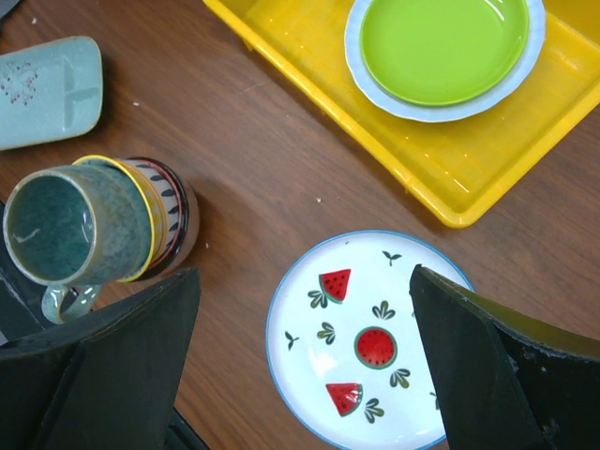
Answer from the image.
if the yellow tray @ (x=461, y=164) stays where it is, does the gripper have to go left to line up with it?
Answer:
Nope
To reach the lime-green plate @ (x=434, y=52), which vertical direction in the picture must the yellow tray @ (x=461, y=164) travel?
Answer:
Up
Quick one: is the gripper right or left of the lime-green plate @ (x=434, y=52) in the frame?
Answer:
Left
